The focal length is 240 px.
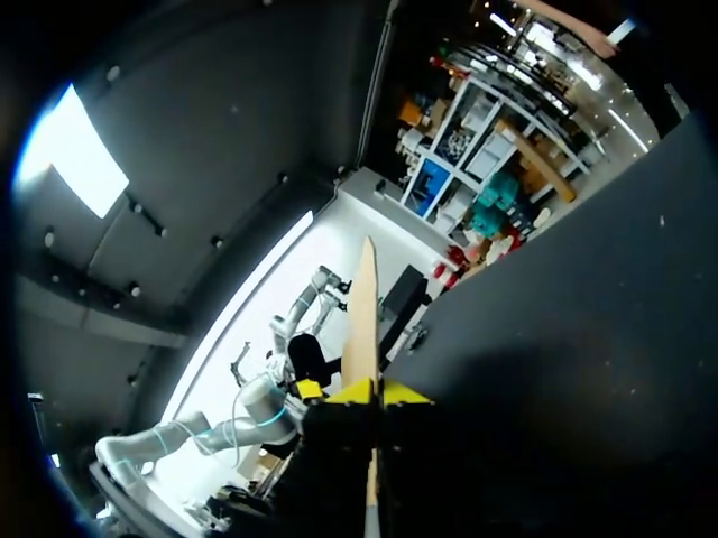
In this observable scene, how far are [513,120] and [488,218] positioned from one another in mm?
1155

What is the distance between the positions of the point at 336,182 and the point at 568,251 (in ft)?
12.420

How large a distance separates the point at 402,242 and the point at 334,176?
1595 mm

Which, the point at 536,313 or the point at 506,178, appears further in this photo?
the point at 506,178

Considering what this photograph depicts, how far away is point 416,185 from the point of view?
124.99 inches

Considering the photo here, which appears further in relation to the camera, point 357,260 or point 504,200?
point 357,260

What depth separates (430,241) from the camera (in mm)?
3507

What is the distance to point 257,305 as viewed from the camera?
314.2 centimetres

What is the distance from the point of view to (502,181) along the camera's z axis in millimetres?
2042

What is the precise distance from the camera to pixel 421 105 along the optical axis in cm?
190.3

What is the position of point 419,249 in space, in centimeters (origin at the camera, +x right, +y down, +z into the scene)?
(68.1, -60.3, 360.9)

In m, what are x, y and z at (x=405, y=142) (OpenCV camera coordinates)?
(0.362, -1.756, 2.439)

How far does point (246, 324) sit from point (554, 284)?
139.69 inches

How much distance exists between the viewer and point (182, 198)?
5.676 feet

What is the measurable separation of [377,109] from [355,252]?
2275mm

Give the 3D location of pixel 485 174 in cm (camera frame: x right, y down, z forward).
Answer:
(125.3, -130.0, 225.1)

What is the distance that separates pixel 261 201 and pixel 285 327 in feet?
8.960

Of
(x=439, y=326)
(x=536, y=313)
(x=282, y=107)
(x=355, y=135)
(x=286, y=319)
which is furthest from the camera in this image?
(x=355, y=135)

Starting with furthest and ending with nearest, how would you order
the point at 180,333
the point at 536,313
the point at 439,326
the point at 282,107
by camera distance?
the point at 180,333
the point at 282,107
the point at 439,326
the point at 536,313

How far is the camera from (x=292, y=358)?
396mm

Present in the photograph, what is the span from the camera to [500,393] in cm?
21.9

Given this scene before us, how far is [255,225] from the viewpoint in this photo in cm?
322.8

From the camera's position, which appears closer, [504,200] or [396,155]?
[504,200]
